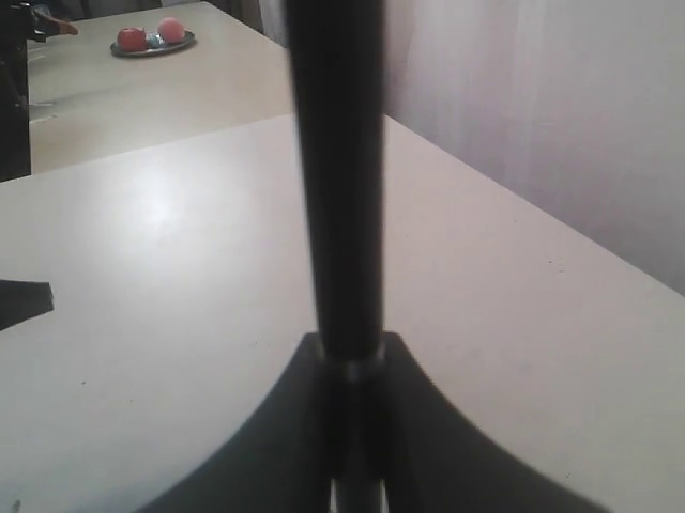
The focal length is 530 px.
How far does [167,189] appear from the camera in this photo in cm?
89.6

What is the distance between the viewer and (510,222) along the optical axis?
741mm

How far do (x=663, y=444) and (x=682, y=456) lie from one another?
0.016 metres

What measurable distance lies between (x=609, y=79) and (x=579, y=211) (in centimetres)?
21.3

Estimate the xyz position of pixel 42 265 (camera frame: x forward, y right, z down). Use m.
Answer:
(0.738, -0.414, 0.044)

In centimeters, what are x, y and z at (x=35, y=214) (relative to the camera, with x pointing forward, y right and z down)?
(86.0, -49.3, -3.2)

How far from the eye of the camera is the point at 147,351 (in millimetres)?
584

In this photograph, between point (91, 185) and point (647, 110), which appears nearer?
point (647, 110)

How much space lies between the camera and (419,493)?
6.4cm

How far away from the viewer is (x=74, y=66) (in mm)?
1587

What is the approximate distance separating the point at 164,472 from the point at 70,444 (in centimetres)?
10.4

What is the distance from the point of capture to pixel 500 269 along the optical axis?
0.657 meters

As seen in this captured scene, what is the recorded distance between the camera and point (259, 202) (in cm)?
83.9

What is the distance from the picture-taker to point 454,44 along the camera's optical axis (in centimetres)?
103.6

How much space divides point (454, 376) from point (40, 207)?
28.56 inches

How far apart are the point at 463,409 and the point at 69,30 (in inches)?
50.49

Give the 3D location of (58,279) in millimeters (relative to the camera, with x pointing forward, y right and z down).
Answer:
(707, -376, 61)

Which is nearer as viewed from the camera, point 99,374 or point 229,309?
point 99,374

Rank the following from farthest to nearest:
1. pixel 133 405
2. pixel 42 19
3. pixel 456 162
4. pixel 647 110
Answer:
pixel 42 19
pixel 456 162
pixel 647 110
pixel 133 405

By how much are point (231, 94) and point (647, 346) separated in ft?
3.428

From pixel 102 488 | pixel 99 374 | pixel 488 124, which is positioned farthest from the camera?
pixel 488 124

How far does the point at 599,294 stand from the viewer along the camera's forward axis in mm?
608

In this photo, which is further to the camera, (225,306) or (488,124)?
(488,124)
